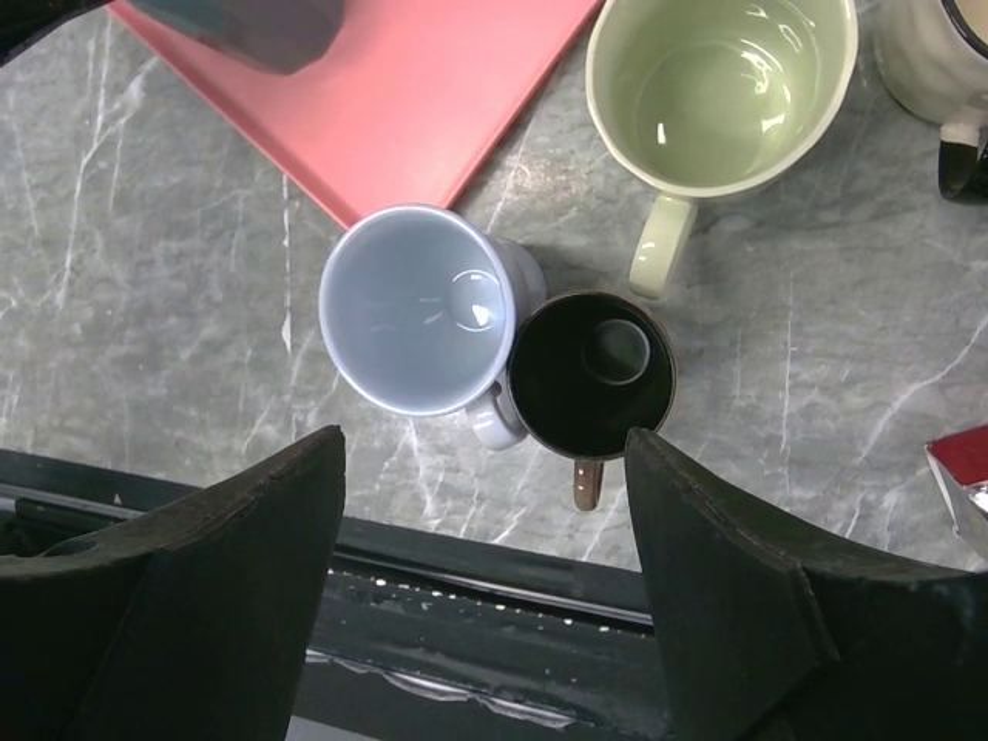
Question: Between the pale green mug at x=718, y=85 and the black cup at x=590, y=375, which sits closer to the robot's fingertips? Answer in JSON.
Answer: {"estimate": "black cup"}

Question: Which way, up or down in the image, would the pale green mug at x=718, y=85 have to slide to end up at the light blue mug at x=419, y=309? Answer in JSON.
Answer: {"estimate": "down"}

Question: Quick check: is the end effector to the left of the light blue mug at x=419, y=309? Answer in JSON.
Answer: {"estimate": false}

